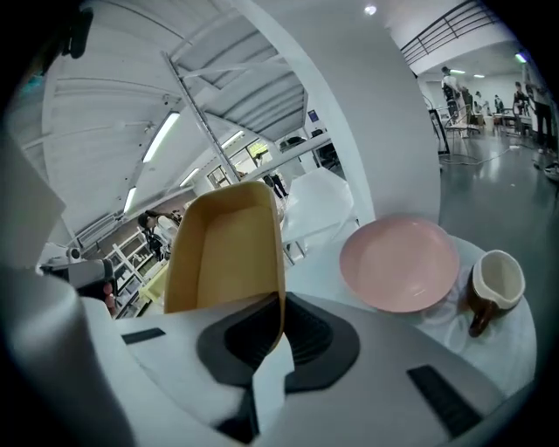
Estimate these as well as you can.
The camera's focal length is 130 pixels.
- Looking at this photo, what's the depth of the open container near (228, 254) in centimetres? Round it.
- About 15 centimeters.
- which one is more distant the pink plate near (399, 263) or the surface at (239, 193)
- Looks like the pink plate near (399, 263).
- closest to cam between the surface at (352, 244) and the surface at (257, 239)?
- The surface at (257, 239) is closer to the camera.
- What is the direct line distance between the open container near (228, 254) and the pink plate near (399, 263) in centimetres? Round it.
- Looks like 32 centimeters.
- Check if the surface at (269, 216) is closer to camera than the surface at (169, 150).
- yes
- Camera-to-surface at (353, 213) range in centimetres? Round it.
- 61 centimeters from the camera.
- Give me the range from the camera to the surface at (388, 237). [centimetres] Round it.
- Depth: 28 centimeters.
